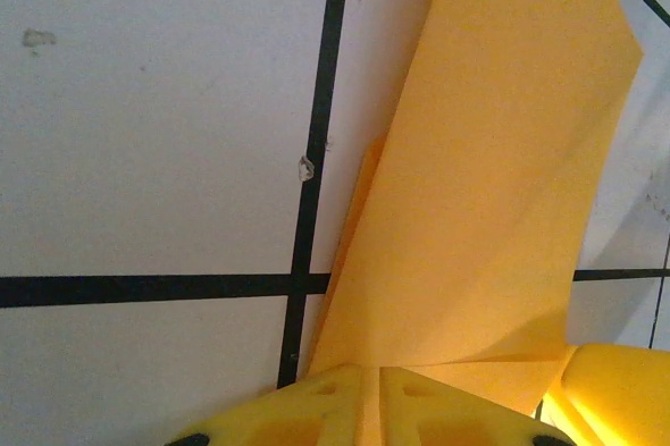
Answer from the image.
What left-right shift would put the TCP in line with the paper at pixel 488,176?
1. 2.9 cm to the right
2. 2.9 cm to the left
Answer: 1.
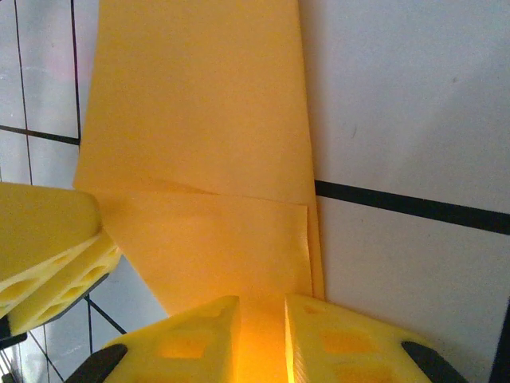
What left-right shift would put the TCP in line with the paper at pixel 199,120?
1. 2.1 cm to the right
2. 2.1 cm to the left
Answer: 2.
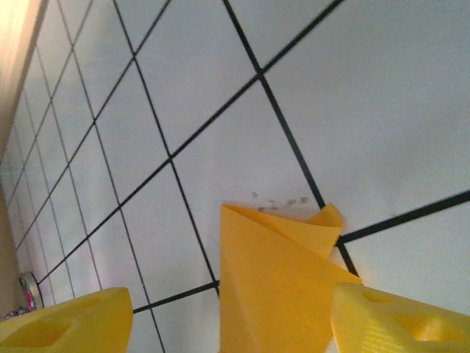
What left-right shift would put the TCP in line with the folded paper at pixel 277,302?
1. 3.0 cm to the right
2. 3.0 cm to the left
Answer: 1.
